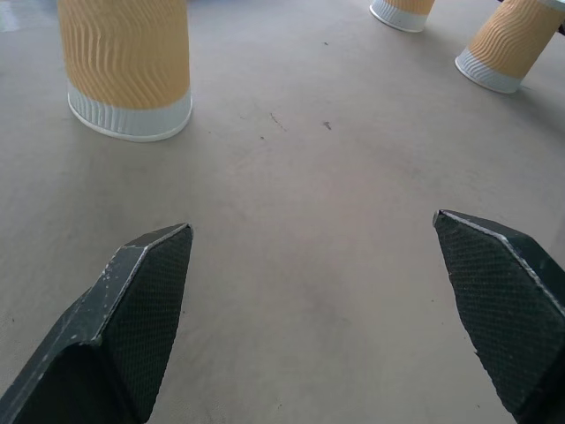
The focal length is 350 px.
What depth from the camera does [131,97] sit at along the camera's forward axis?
0.177 m

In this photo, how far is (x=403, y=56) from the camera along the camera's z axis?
0.354 m

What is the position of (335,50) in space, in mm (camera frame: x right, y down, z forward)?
(48, -149, 318)

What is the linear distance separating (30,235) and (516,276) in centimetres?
16.1

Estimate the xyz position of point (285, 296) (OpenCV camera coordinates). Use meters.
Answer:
(0.001, 0.035, 0.150)

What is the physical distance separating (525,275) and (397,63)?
32.3cm

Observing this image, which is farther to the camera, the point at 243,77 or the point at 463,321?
the point at 243,77

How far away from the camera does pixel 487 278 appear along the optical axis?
77mm

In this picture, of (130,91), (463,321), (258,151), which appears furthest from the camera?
(258,151)

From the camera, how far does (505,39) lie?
33.7 centimetres

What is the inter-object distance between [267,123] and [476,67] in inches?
10.53

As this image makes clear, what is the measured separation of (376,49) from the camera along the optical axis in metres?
0.346

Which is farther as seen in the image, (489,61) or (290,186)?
(489,61)

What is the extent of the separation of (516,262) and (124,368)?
77 millimetres

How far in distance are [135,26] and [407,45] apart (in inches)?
12.44

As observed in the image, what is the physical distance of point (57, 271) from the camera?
131 mm

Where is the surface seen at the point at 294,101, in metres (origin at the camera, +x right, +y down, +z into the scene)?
(0.008, -0.080, 0.247)

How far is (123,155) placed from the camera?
0.572ft

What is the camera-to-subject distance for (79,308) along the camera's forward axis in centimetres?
6.1

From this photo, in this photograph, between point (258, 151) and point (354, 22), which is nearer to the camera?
point (258, 151)

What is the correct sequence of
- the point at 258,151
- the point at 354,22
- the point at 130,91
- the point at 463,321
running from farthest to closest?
1. the point at 354,22
2. the point at 258,151
3. the point at 130,91
4. the point at 463,321

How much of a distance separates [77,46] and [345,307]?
17.4 cm

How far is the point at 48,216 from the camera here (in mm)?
144
